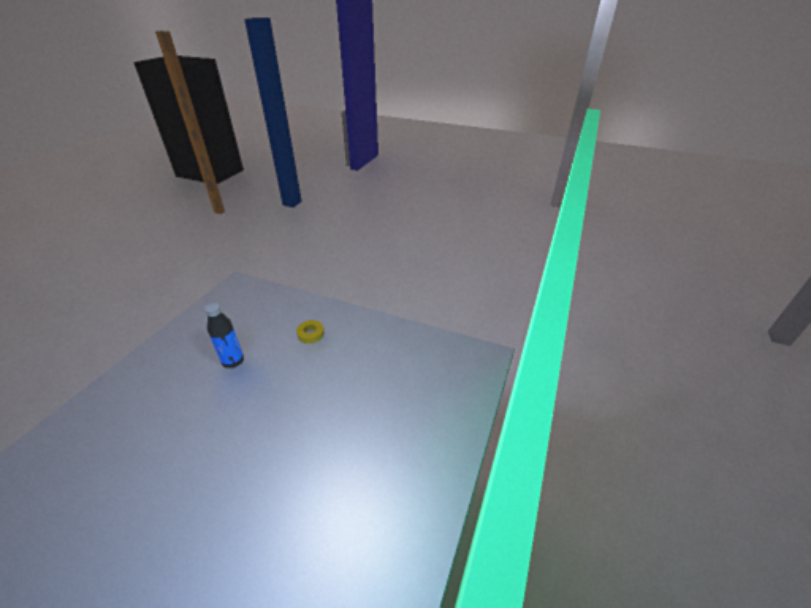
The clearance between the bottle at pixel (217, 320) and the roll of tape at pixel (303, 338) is 132 mm.
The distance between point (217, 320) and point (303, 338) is 205 mm.
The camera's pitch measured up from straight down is 50°.
